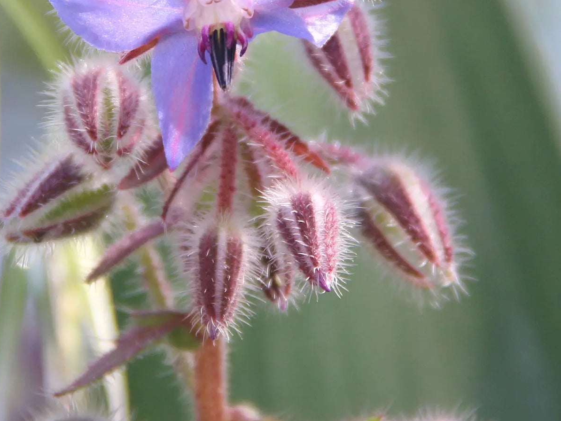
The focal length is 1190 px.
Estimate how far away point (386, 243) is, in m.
0.108
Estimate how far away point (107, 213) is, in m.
0.106
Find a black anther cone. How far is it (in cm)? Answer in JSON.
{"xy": [222, 57], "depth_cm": 9.8}
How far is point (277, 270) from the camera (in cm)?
9.8
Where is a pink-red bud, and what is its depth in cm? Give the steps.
Pixel: (407, 223)
Edge pixels: (369, 160), (445, 287)
Apparent span = √((445 − 369)² + (287 − 160)²) = 148 px
Physical span ≈ 1.3 cm
Distance = focal length × physical span ÷ apparent span = 1190 × 1.3 ÷ 148 = 10.5 cm
